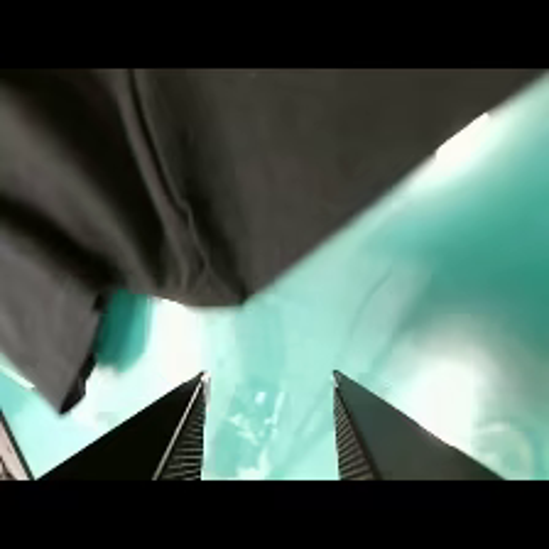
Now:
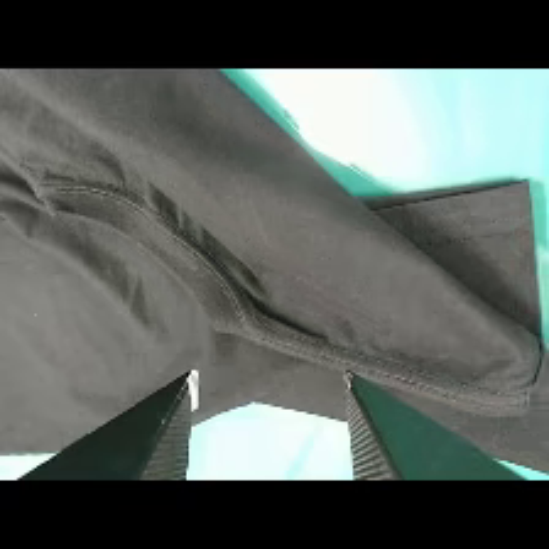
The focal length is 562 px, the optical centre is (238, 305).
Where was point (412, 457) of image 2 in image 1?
on the gripper
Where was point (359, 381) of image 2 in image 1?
on the gripper
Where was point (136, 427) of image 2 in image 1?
on the gripper
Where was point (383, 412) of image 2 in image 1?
on the gripper
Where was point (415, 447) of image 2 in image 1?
on the gripper
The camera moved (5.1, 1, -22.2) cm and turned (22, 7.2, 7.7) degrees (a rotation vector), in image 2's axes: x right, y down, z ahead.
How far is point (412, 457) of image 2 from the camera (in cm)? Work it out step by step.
Match in image 1: it moves with the camera, so can't triangulate
Estimated depth ≈ 11.0 cm
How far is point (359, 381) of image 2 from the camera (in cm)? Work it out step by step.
Match in image 1: it moves with the camera, so can't triangulate
Estimated depth ≈ 15.4 cm
